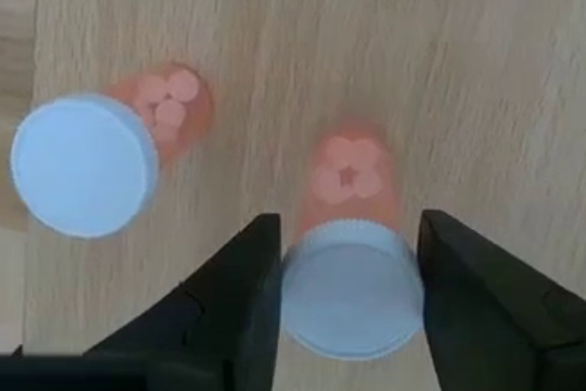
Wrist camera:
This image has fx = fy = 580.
Q: If a person looks straight into the lens, is the small pink bottle located at 352,282 on their left side relative to the white cap located at 86,156?
A: yes
Q: A tray lid slides in from the camera's right side. Which is hidden first: the white cap located at 86,156 or the small pink bottle located at 352,282?
A: the small pink bottle
Q: Using the usual image convention with the origin at the top-left corner, which has a greater row index: the small pink bottle located at 352,282 or the white cap located at 86,156?
A: the small pink bottle
Q: If you spun the picture half a turn, which of the white cap located at 86,156 or the small pink bottle located at 352,282 would sit lower in the frame?
A: the white cap
